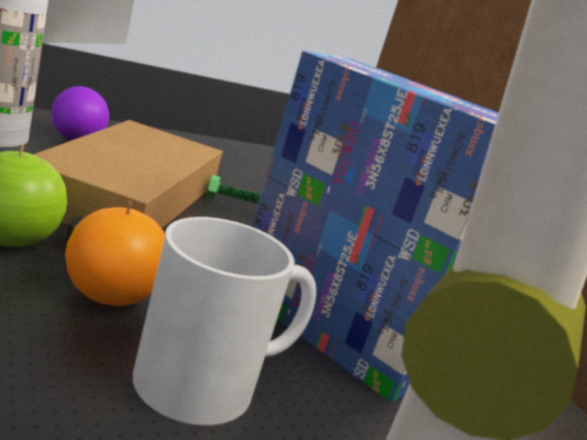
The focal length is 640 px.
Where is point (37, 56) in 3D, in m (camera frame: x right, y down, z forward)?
(-0.294, -0.188, 0.724)

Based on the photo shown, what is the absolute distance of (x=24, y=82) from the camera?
2.356 ft

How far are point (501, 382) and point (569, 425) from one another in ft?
1.228

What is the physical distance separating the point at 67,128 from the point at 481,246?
0.680 metres

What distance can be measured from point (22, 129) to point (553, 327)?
694 mm

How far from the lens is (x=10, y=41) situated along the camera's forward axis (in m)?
0.686

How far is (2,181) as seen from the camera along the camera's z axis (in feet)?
1.601

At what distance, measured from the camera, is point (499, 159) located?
0.206 meters

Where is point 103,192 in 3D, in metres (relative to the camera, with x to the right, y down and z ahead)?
(-0.174, -0.025, 0.578)

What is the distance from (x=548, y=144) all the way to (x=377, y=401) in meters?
0.326

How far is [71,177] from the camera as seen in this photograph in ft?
1.903

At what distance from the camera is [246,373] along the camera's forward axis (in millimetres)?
397

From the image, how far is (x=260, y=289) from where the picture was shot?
370 mm

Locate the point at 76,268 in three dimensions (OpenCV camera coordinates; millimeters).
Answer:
(-158, 35, 461)

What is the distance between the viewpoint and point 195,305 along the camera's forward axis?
14.47 inches

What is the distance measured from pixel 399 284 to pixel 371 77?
0.151 metres

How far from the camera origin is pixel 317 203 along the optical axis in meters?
0.505

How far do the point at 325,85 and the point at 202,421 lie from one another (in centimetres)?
25.9
